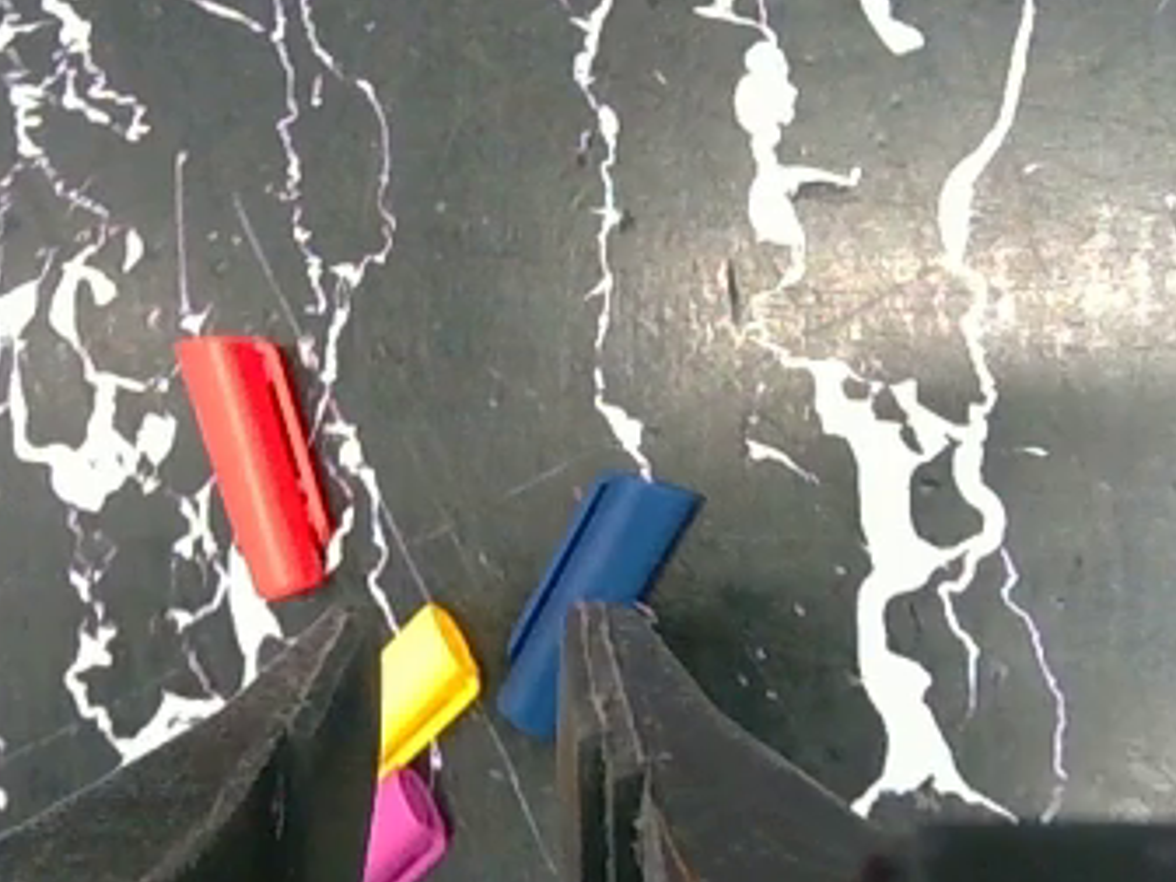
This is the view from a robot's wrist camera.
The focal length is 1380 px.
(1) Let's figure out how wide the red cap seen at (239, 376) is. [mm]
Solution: 14 mm
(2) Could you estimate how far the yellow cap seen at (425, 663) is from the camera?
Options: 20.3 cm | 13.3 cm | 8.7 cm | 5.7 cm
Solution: 20.3 cm
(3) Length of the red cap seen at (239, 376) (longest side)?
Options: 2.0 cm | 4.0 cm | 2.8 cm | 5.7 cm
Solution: 4.0 cm
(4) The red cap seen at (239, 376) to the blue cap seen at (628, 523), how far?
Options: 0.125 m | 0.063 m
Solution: 0.063 m
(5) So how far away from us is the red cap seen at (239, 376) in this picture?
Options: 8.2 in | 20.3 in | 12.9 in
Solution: 8.2 in
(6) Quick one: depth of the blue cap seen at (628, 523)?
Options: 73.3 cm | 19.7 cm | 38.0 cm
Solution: 19.7 cm
